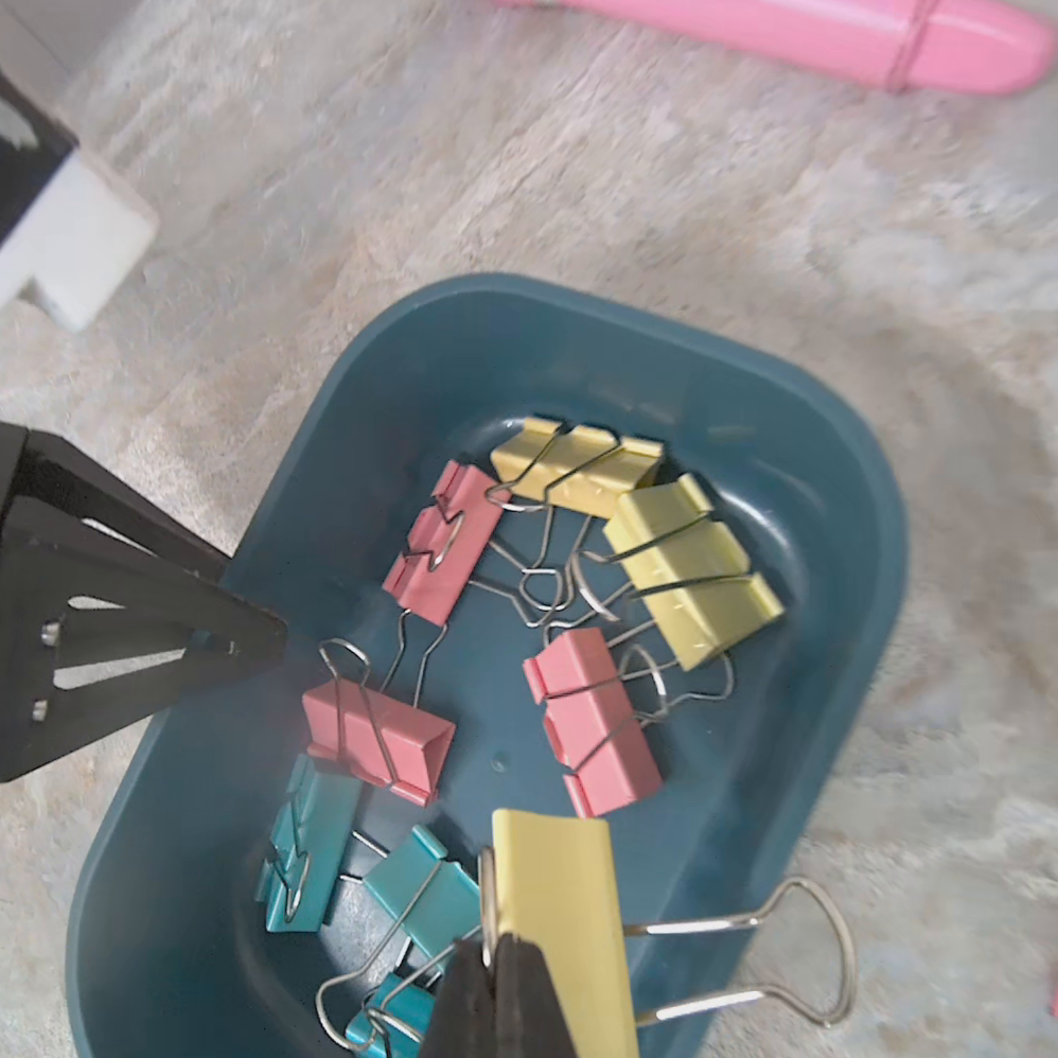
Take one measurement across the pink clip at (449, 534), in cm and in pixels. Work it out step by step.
True size ≈ 5.1 cm
Edge pixels: (410, 611), (482, 471)
Apparent size = sqrt((482 - 410)^2 + (611 - 471)^2) = 157 px
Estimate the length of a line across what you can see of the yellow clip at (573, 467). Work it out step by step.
True size ≈ 2.8 cm
Edge pixels: (564, 507), (584, 426)
Apparent size = sqrt((584 - 564)^2 + (507 - 426)^2) = 83 px
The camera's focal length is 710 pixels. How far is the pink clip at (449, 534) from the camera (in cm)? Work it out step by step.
Depth = focal length * true size / apparent size = 710 * 5.1 / 157 = 23.1 cm
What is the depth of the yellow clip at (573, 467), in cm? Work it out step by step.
Depth = focal length * true size / apparent size = 710 * 2.8 / 83 = 24.0 cm
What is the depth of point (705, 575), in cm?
20.9
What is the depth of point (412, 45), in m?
0.317
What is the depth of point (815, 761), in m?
0.151
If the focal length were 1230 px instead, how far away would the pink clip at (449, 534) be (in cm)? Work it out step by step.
Depth = focal length * true size / apparent size = 1230 * 5.1 / 157 = 40.0 cm
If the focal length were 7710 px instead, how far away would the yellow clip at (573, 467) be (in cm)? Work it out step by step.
Depth = focal length * true size / apparent size = 7710 * 2.8 / 83 = 260.1 cm
